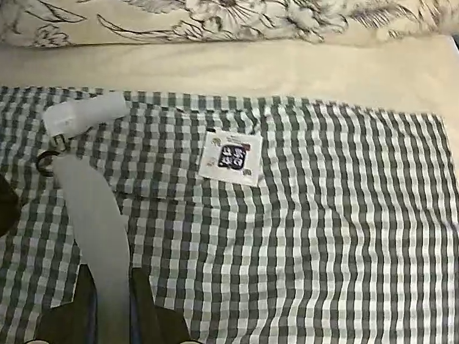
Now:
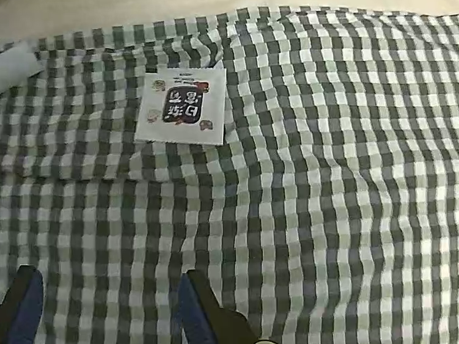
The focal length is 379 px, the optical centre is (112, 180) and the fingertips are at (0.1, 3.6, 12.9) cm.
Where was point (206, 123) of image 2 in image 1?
[247, 171]
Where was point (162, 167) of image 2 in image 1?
[215, 197]
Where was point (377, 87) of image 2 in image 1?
[361, 160]
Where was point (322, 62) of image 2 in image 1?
[326, 140]
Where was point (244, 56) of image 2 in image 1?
[274, 130]
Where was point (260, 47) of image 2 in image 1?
[286, 125]
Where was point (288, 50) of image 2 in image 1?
[304, 129]
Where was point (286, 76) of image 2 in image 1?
[301, 147]
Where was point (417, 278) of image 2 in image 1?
[379, 289]
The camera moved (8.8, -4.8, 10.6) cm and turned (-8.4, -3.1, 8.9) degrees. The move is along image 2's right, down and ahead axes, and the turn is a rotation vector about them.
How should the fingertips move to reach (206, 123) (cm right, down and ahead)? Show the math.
In image 1: (247, 171)
Lens distortion: too large to triangulate
Estimated depth ≈ 27.3 cm
Right of the camera ≈ 7.0 cm
Down from the camera ≈ -4.2 cm
From the fingertips = (right, down, depth) - fingertips = (7.0, -4.2, 27.3) - (0.1, 3.6, 12.9) = (6.9, -7.8, 14.4) cm
If I closed now, would that point be between the fingertips? no
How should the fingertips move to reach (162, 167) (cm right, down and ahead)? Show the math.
In image 1: (215, 197)
Lens distortion: small
With the camera's turn undone = (215, 197) rotated by (8.4, 3.1, -8.9) degrees = (235, 123)
Parallax in x = 235 - 162 = 73 px
Pixels from centre = 235 - 112 = 123 px
Depth = (focal length * move right - pixels from centre * move ahead) / parallax = (379 * 8.8 - 123 * 10.6) / 73 = (3335.2 - 1303.8) / 73 = 2031.4 / 73 = 27.8 cm
Right of the camera = (x - centre x) * depth / focal length = (162 - 112) * 27.8 / 379 = 3.7 cm
Down from the camera = (y - centre y) * depth / focal length = (167 - 180) * 27.8 / 379 = -1.0 cm
From the fingertips = (right, down, depth) - fingertips = (3.7, -1.0, 27.8) - (0.1, 3.6, 12.9) = (3.6, -4.6, 14.9) cm
If I closed now, would that point be between the fingertips? no
